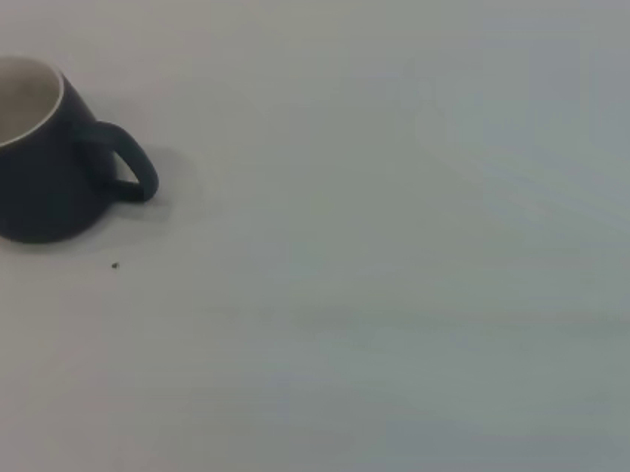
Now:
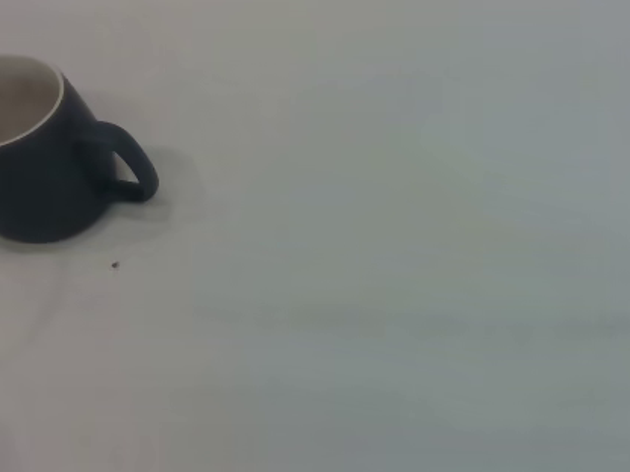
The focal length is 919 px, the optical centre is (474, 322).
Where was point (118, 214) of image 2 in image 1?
[119, 213]
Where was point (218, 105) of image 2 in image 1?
[218, 104]
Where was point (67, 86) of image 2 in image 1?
[67, 87]
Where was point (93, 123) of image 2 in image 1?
[92, 123]
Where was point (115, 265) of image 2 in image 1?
[115, 265]
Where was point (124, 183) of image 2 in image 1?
[124, 183]
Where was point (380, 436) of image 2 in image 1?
[380, 437]
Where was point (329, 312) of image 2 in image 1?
[329, 312]
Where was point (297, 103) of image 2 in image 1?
[297, 103]
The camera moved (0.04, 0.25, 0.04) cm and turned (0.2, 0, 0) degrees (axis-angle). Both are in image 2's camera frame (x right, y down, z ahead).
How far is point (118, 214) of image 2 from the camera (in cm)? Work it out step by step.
Same point in image 1: (119, 213)
Lens distortion: small
With the camera's turn undone = (119, 213) rotated by (-0.2, 0, 0) degrees = (119, 216)
Disparity in y = 216 − 214 = 2 px, too small to triangulate
Depth ≈ 59.6 cm
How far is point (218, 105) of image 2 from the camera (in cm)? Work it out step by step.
Same point in image 1: (218, 104)
Lens distortion: small
With the camera's turn undone = (218, 104) rotated by (-0.2, 0, 0) degrees = (218, 107)
Disparity in y = 107 − 105 = 2 px, too small to triangulate
Depth ≈ 64.5 cm
